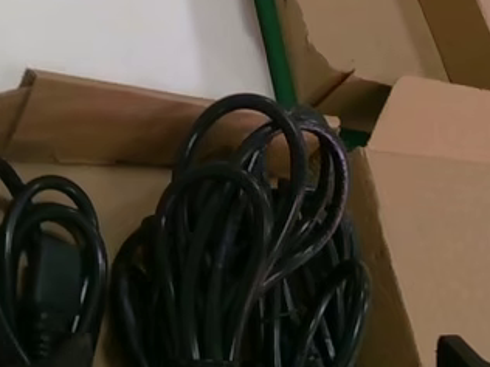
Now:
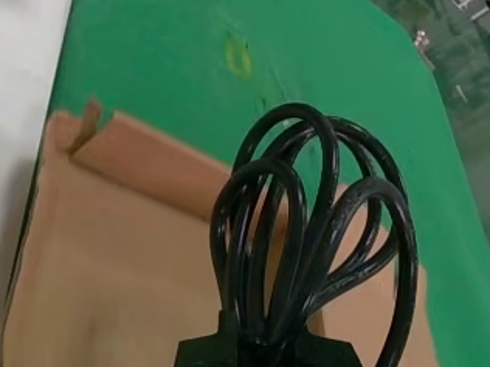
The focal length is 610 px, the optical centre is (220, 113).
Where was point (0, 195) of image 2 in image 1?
out of view
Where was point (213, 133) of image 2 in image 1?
out of view
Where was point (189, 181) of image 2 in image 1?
out of view
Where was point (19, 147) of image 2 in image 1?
out of view
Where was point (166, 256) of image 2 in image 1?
out of view
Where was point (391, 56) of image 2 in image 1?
out of view
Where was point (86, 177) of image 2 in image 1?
out of view
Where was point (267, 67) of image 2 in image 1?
out of view
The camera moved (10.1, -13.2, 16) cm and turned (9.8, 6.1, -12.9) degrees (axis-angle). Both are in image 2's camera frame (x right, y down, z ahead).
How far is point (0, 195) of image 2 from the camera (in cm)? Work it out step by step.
In image 1: out of view, so can't triangulate
Depth by eye ≈ 35.1 cm
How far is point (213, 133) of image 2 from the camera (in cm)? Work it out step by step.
In image 1: out of view, so can't triangulate
Depth by eye ≈ 50.7 cm
